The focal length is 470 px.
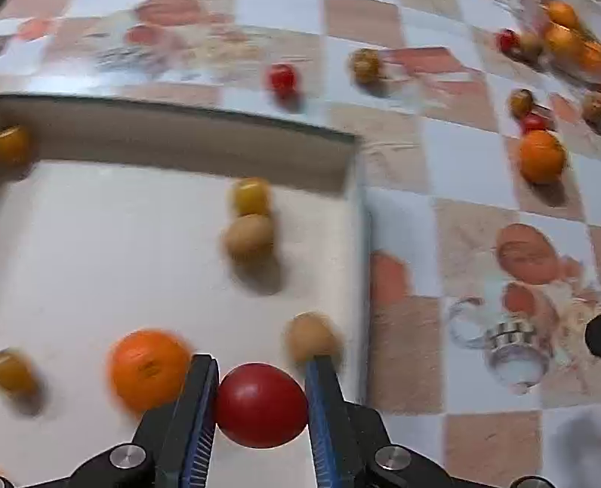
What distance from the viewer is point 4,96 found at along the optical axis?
213 mm

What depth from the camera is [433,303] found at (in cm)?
24.7

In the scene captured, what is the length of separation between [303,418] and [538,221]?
244 millimetres

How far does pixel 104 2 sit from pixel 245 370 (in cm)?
31.9

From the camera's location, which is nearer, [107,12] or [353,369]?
[353,369]

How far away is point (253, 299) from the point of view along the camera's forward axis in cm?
22.5

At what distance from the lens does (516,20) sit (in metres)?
0.392

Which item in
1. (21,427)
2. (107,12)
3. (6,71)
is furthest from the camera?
(107,12)

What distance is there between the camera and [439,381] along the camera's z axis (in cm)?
22.9

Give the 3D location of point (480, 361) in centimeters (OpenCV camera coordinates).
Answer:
(10.0, 6.4, 23.8)

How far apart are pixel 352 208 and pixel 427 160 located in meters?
0.082

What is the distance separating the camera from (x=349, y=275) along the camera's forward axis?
225 mm

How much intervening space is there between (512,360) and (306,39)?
0.254m

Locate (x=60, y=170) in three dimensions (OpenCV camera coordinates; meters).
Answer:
(-0.135, -0.042, 0.236)

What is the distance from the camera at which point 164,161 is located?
0.250 m

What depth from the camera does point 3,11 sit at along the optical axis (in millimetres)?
286

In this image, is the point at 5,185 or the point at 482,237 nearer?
the point at 5,185

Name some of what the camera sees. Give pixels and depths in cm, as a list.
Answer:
- red tomato (260,406): 10.9 cm
- white tray (145,127): 24.0 cm
